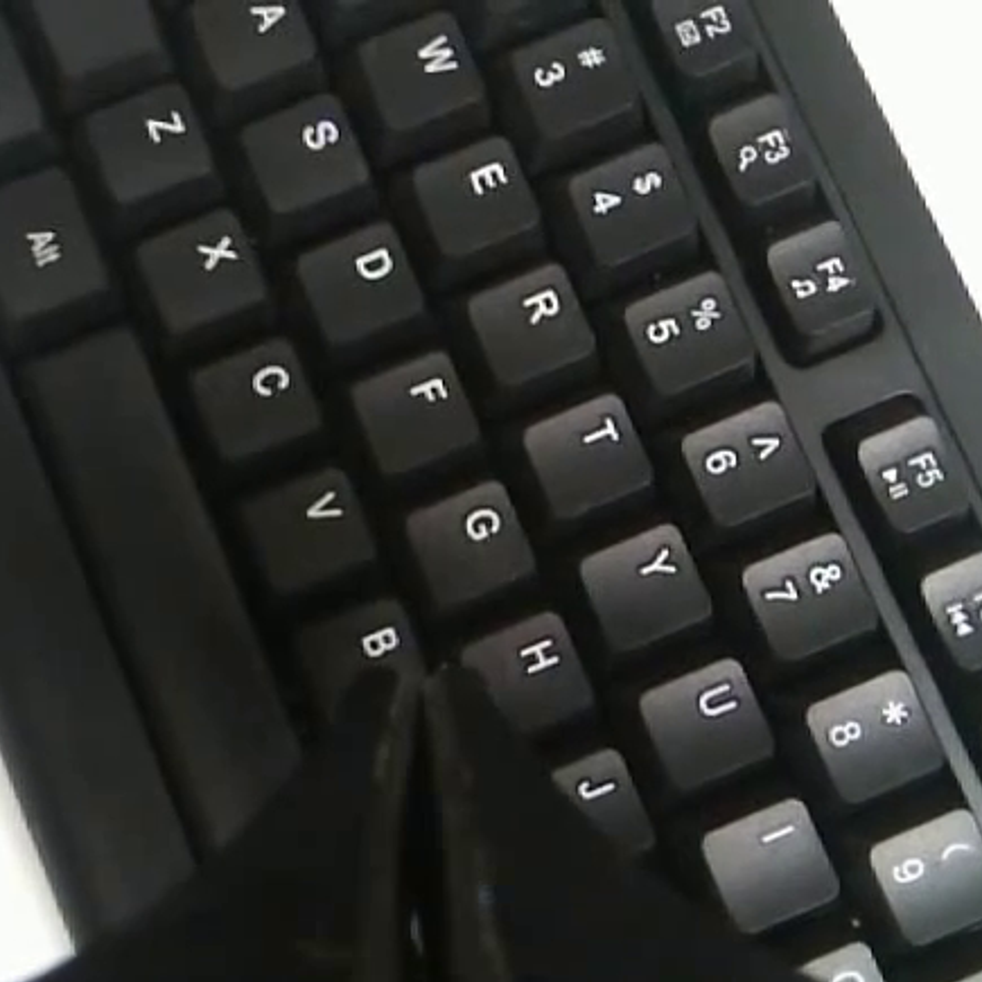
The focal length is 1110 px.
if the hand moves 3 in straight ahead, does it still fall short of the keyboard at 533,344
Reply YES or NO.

NO.

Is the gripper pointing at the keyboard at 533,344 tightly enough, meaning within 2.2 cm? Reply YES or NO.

NO.

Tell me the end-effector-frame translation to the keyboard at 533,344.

Right: 0.6 in; up: 1.6 in; forward: 1.8 in.

